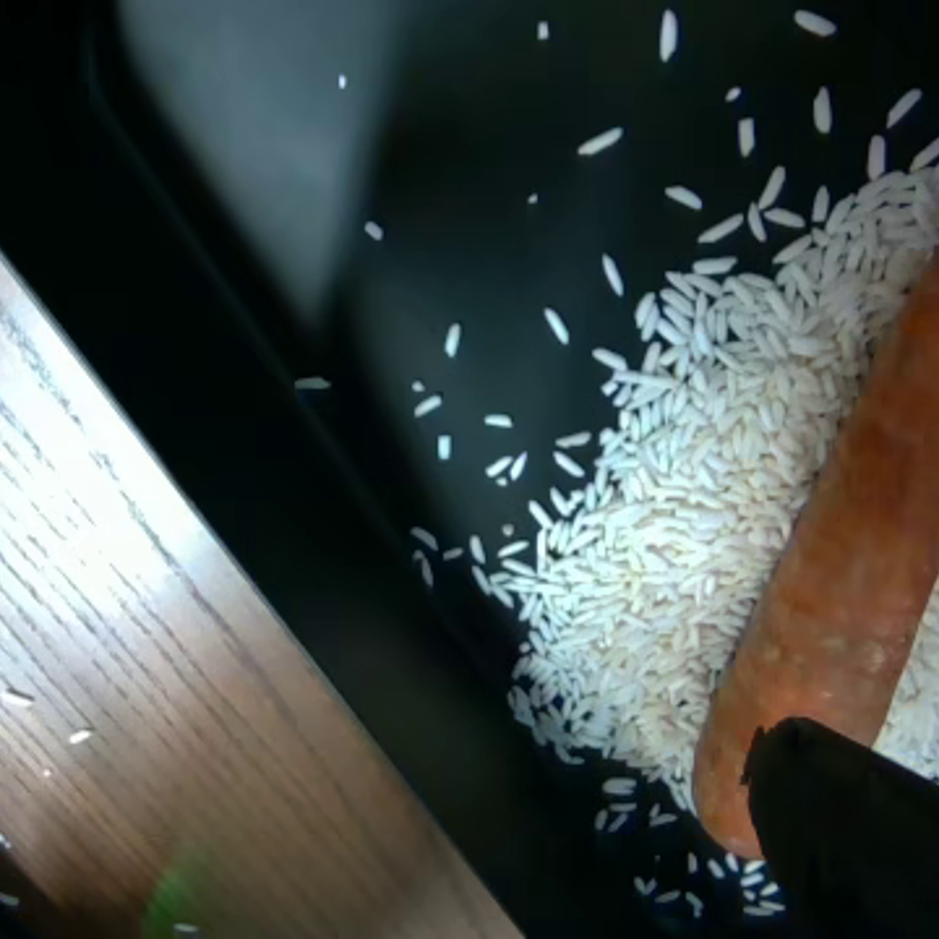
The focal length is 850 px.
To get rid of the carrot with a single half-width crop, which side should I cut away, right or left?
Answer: right
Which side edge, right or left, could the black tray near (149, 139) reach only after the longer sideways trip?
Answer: right
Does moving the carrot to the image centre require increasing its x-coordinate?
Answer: no
